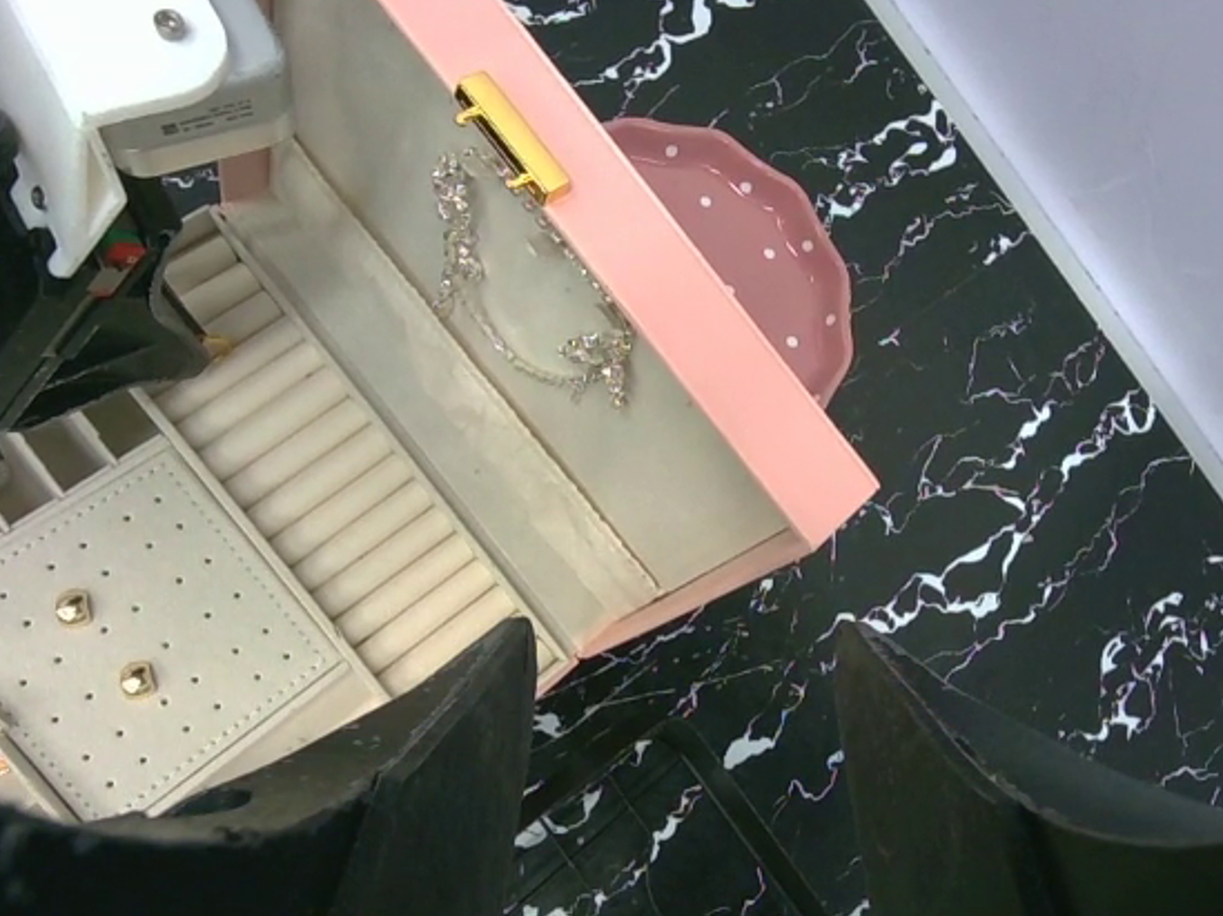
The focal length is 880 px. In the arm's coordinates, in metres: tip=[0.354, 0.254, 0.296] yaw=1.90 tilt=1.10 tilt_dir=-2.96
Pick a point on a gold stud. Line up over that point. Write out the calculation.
Gold stud: pixel (72, 605)
Where the gripper would land: (523, 687)
Offset right in the picture ≈ -0.164 m
Offset up in the picture ≈ 0.024 m
Picture right, in the arm's axes = (cos(yaw), sin(yaw)) = (cos(1.90), sin(1.90)) = (-0.323, 0.946)
Picture up, in the arm's axes = (-sin(yaw), cos(yaw)) = (-0.946, -0.323)
Move = offset right × picture right + offset up × picture up = -0.164 × (-0.323, 0.946) + 0.024 × (-0.946, -0.323) = (0.030, -0.163) m
New position = tip + move = (0.354, 0.254) + (0.030, -0.163) = (0.384, 0.091) m
Length of the move = √(0.030² + (-0.163)²) = 0.166 m
Already lined up (within 0.02 m)? 0.166 ≥ 0.02, so no
